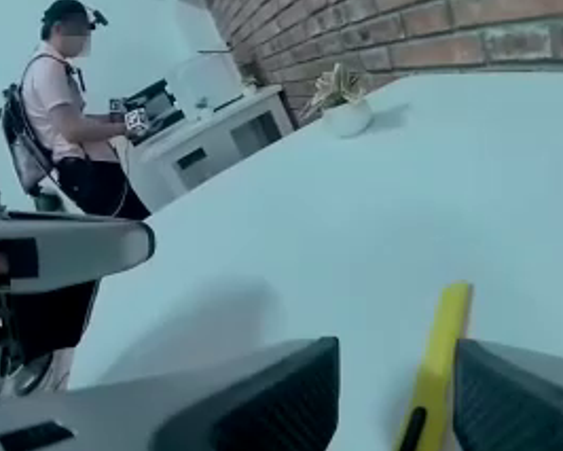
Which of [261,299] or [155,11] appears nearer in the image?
[261,299]

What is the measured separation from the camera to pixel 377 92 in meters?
0.52

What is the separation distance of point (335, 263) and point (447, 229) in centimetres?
7.6

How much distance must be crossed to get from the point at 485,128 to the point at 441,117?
7.5cm

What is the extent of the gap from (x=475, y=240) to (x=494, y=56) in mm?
367

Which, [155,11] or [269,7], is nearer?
[269,7]

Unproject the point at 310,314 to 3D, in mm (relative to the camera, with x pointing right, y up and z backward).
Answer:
(15, -52, -186)

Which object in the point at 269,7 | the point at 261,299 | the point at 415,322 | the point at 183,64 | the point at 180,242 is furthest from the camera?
the point at 183,64

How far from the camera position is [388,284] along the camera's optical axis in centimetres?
16.9

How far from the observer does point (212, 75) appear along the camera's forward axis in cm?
128.2

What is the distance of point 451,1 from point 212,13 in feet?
5.59

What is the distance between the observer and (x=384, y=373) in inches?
5.18

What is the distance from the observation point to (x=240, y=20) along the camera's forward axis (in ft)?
4.27

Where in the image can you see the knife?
(432,373)

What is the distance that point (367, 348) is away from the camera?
5.78 inches

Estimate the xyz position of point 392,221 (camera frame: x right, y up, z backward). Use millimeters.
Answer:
(75, 2, -210)

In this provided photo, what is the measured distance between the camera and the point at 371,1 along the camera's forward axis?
517mm

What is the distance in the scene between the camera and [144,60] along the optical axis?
5.866 ft
